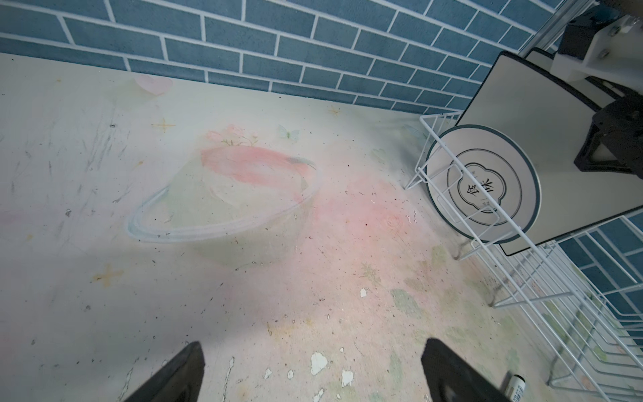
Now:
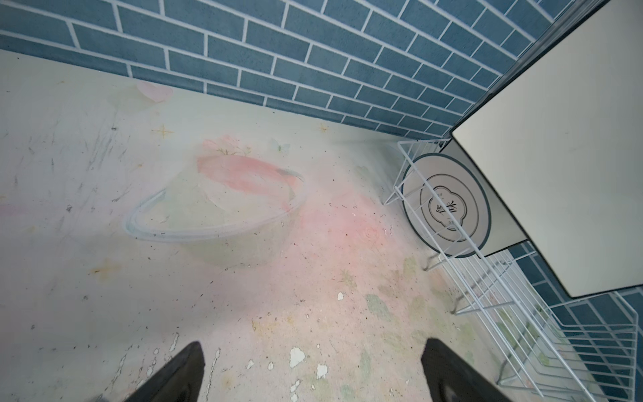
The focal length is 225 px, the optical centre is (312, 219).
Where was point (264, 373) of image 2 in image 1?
[284, 382]
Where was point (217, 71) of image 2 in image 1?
[217, 57]
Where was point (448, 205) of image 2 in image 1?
[483, 184]
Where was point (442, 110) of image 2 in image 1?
[465, 80]
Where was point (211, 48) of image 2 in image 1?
[209, 31]
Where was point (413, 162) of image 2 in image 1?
[439, 137]
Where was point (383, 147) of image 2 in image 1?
[401, 126]
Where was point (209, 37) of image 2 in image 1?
[206, 19]
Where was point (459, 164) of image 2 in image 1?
[498, 134]
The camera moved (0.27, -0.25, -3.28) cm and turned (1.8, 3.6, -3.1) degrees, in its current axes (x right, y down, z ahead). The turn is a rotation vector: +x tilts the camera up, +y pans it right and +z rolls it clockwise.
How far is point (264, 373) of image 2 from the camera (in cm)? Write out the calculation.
In image 1: (284, 382)
Lens distortion: small, but non-square pixels can throw off triangulation
Depth ≈ 25.4 cm
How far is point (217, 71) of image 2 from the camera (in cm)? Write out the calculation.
In image 1: (217, 57)
Lens distortion: small, but non-square pixels can throw off triangulation
Depth ≈ 44.4 cm
